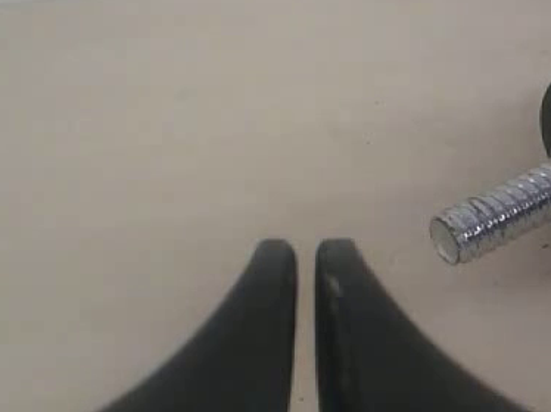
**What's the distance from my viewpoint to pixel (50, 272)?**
Around 37.7 centimeters

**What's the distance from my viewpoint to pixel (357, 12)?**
Around 54.7 centimeters

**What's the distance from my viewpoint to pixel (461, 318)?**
Around 31.5 centimeters

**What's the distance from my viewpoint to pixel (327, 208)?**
Around 38.1 centimeters

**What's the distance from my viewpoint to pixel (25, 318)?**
Around 35.7 centimeters

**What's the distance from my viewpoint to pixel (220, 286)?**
Around 35.2 centimeters

